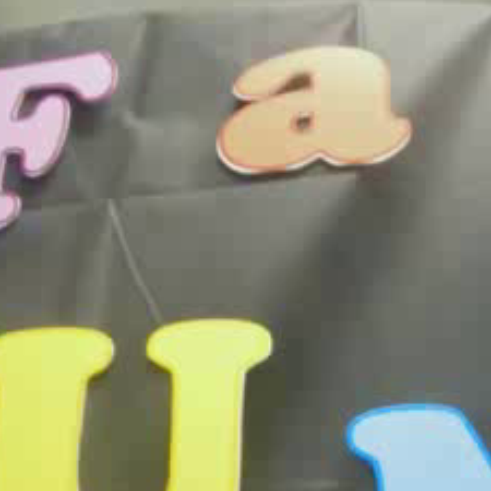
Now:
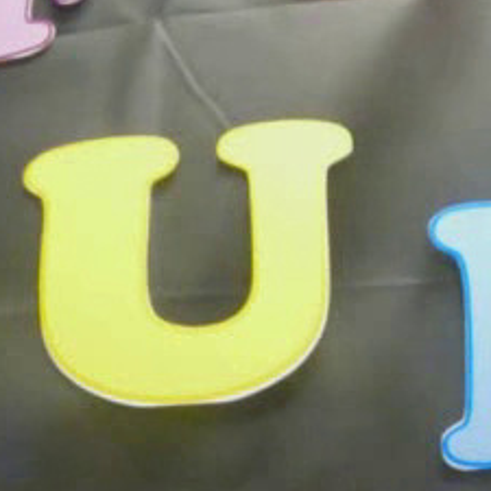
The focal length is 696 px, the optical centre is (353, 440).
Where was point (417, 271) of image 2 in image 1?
[335, 475]
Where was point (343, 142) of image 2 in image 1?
[264, 344]
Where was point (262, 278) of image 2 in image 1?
[179, 480]
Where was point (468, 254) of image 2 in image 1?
[384, 460]
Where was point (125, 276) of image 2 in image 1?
[59, 468]
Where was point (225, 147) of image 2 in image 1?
[155, 345]
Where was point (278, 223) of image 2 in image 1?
[196, 427]
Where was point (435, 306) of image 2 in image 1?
out of view
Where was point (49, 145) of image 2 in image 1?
[3, 329]
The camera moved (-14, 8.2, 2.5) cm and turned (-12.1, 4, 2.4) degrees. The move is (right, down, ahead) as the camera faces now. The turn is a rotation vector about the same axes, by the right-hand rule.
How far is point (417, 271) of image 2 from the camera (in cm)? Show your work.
Same point in image 1: (335, 475)
Lens distortion: too large to triangulate
Depth ≈ 70.6 cm
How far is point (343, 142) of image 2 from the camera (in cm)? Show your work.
Same point in image 1: (264, 344)
Lens distortion: too large to triangulate
Depth ≈ 68.3 cm
